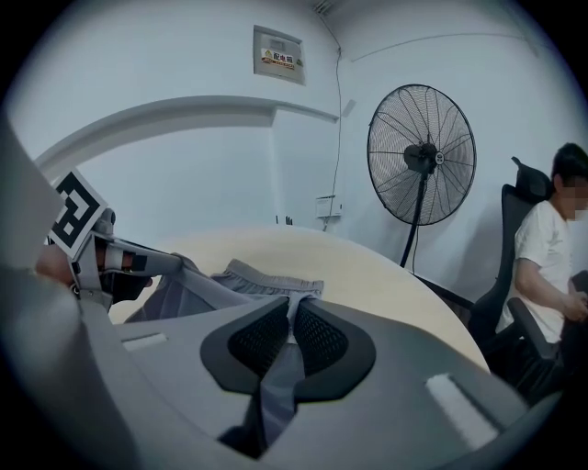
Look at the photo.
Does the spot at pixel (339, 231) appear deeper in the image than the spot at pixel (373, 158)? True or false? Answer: True.
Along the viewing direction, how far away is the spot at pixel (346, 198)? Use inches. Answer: 55.6 inches.
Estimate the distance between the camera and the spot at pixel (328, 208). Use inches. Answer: 53.1 inches.
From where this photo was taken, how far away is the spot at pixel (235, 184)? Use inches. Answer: 36.7 inches.
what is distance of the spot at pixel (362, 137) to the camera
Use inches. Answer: 41.6 inches.
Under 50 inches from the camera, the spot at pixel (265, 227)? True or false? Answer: True.
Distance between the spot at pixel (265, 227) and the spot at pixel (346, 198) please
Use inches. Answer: 45.6 inches.
